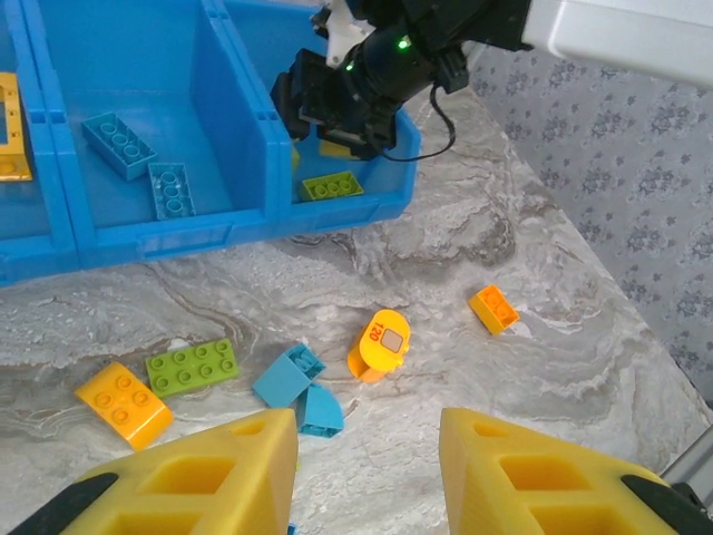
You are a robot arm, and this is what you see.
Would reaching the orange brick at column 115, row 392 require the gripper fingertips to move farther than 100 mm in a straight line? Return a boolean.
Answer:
true
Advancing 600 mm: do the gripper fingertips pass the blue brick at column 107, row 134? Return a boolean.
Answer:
true
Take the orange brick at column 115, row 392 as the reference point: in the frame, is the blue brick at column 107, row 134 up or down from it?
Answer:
up
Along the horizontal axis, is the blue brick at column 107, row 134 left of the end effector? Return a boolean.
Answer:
true
